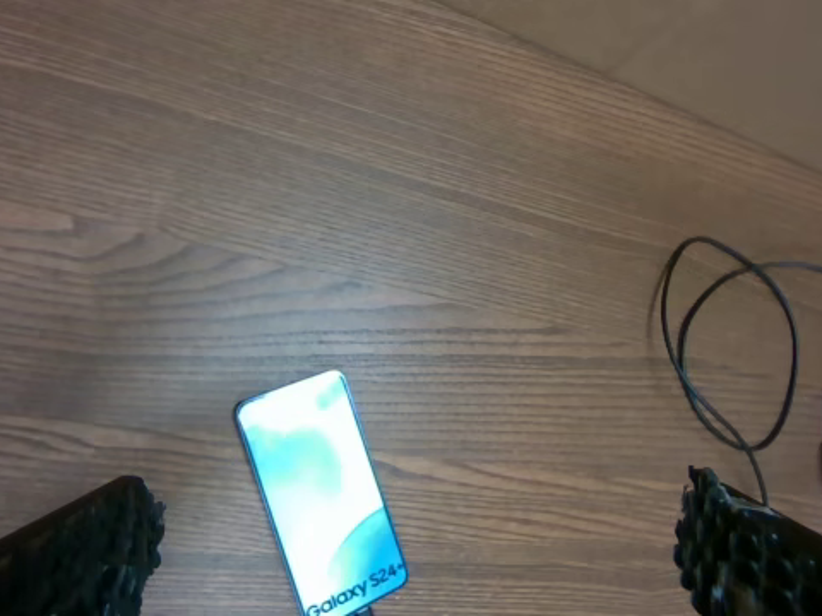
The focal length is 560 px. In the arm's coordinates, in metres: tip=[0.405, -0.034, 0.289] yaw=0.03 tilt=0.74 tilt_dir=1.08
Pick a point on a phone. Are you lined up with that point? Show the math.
Phone: at (298, 425)
Spot straight below the gripper: (232, 427)
Gap right in the picture: about 0.041 m
Gap up in the picture: about 0.001 m
Picture right, in the arm's axes = (cos(yaw), sin(yaw)) = (cos(0.03), sin(0.03)) = (1.000, 0.030)
Picture up, in the arm's axes = (-sin(yaw), cos(yaw)) = (-0.030, 1.000)
Move = gap right * picture right + gap up * picture up = 0.041 * (1.000, 0.030) + 0.001 * (-0.030, 1.000) = (0.041, 0.002) m
Target = tip + move = (0.405, -0.034) + (0.041, 0.002) = (0.446, -0.032) m
Length of the move = sqrt(0.041^2 + 0.002^2) = 0.041 m
Lined up (within 0.02 m)? 0.041 >= 0.02, so no
